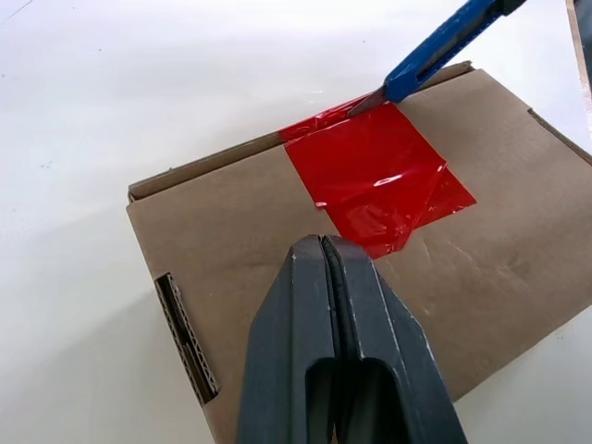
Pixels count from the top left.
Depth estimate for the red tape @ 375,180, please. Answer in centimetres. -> Approximately 12.7 centimetres
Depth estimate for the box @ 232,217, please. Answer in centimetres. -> Approximately 11.4 centimetres
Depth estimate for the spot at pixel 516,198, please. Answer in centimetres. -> Approximately 12.4 centimetres
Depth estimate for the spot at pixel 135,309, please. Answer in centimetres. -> Approximately 14.6 centimetres
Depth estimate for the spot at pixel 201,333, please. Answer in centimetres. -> Approximately 9.5 centimetres
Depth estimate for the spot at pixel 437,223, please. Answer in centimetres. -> Approximately 11.8 centimetres
